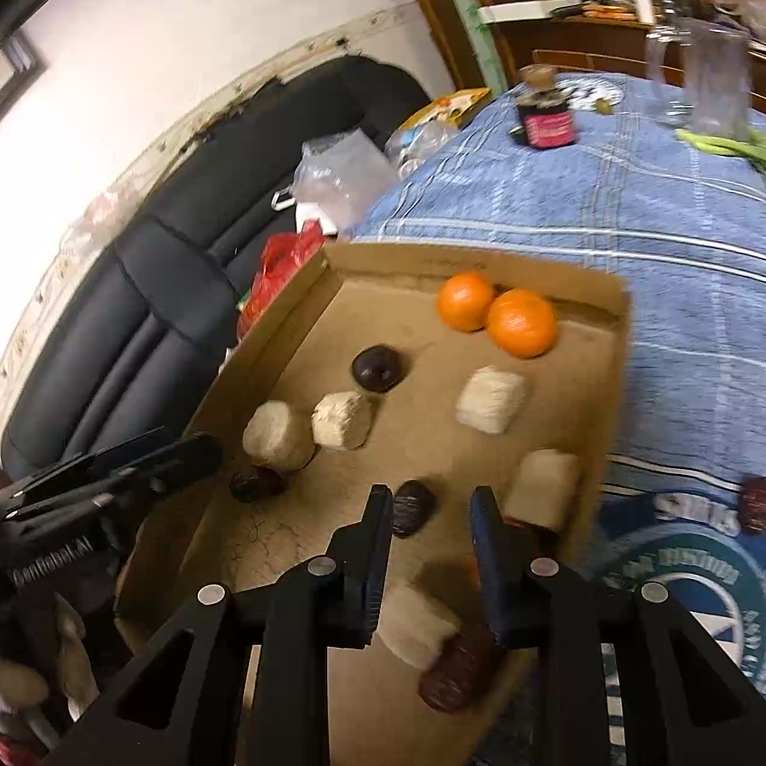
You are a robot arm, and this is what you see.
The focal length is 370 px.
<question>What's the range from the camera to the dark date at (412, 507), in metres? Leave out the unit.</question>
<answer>0.154</answer>
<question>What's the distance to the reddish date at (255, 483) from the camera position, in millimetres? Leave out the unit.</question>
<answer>177</answer>
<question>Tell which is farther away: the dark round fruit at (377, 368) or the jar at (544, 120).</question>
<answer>jar</answer>
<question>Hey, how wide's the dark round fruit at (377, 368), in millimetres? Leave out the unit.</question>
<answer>29</answer>
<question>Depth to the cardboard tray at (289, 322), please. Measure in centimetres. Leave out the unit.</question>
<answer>23.5</answer>
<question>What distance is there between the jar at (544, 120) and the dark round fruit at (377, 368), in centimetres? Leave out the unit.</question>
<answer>29.0</answer>
